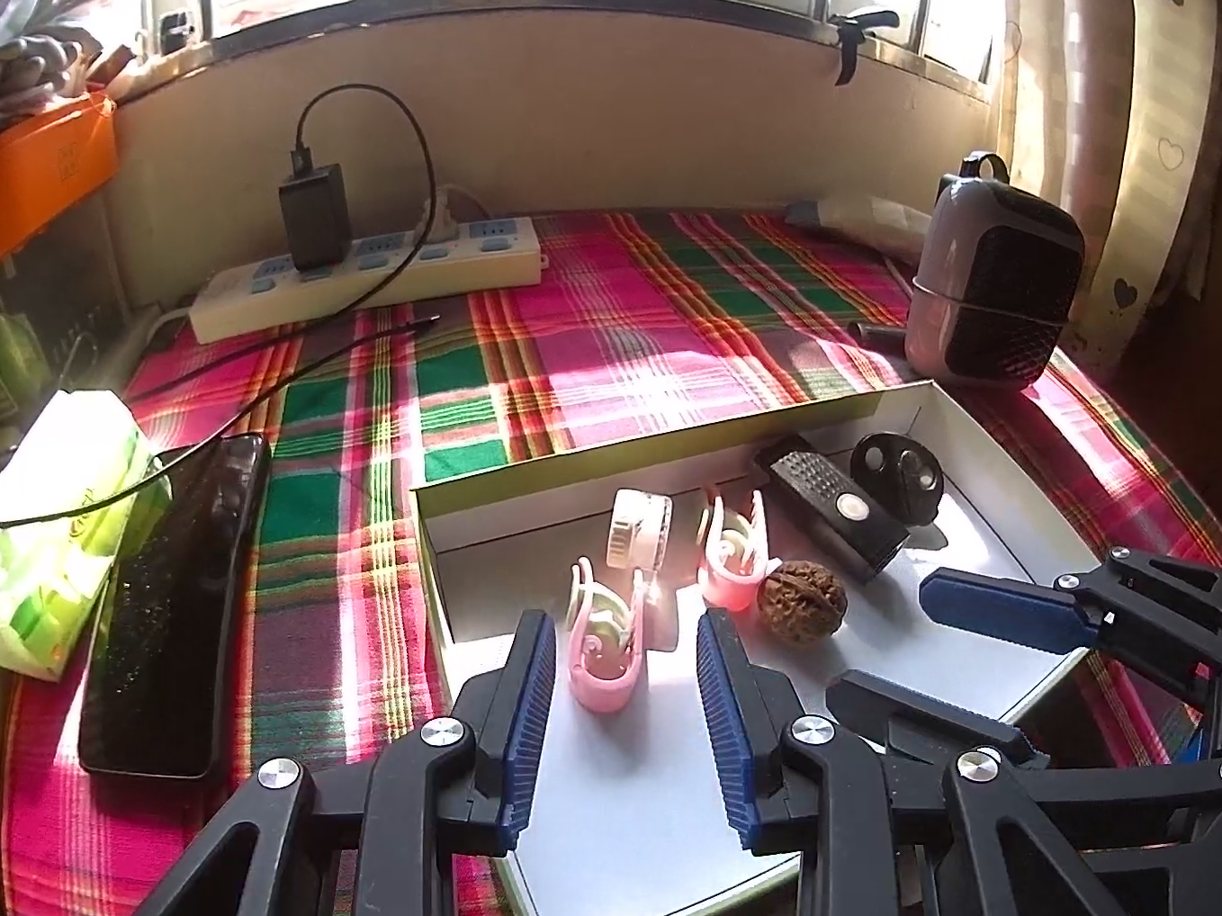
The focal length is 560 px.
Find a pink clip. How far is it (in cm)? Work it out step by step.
Pixel: (606, 629)
Edge pixels: (569, 634), (643, 636)
Size in the image = sqrt((643 - 569)^2 + (636 - 634)^2) = 74 px
Real size ≈ 2.2 cm
Distance = focal length * real size / size in the image = 560 * 2.2 / 74 = 16.6 cm
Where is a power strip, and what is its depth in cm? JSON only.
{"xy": [491, 255], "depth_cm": 33.2}
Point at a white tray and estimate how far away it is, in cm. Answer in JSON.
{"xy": [626, 853], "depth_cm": 13.0}
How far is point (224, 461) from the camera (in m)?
0.207
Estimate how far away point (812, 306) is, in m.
0.366
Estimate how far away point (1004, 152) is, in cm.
39.7
